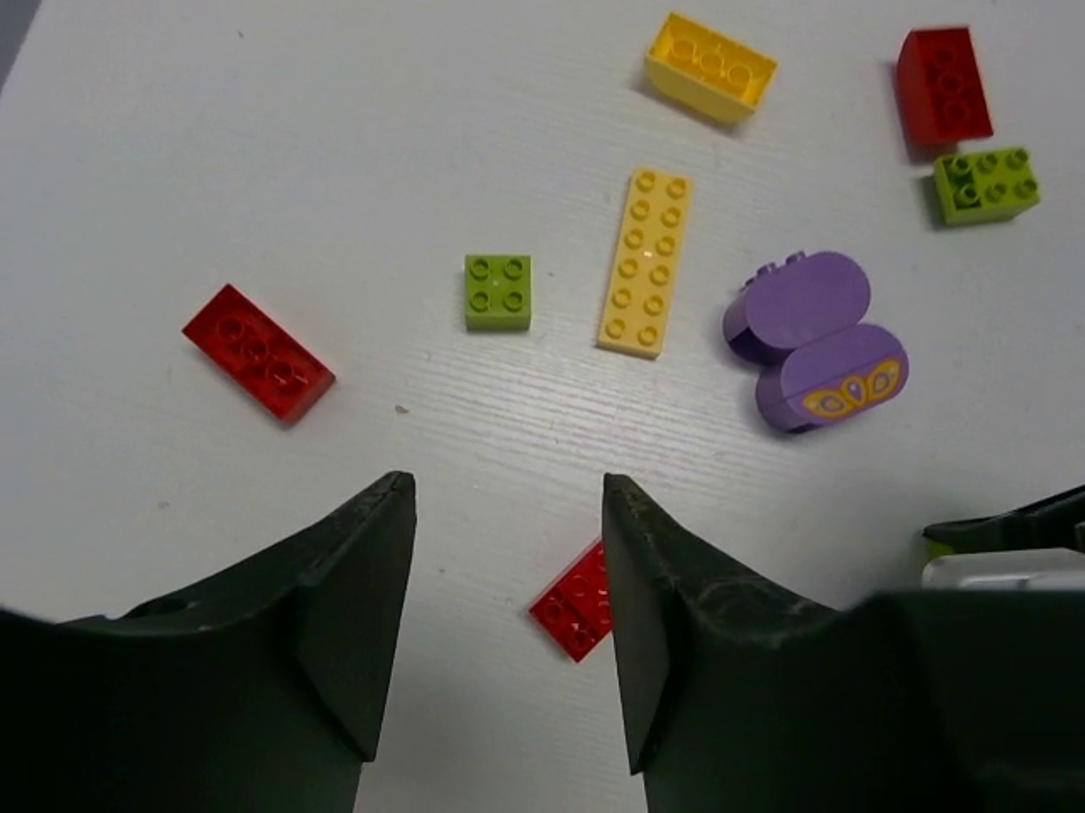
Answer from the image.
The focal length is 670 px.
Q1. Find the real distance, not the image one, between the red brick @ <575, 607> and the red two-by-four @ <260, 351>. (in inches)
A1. About 7.4 in, straight-line.

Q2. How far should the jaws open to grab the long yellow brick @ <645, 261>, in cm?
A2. Looks like 3.1 cm.

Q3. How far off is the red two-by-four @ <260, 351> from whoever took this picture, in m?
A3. Roughly 0.312 m from the viewpoint.

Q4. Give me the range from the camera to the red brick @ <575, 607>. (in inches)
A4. Estimated at 11.6 in.

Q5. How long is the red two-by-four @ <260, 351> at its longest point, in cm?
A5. My estimate is 6.8 cm.

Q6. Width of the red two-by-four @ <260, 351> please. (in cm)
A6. Something like 3.2 cm.

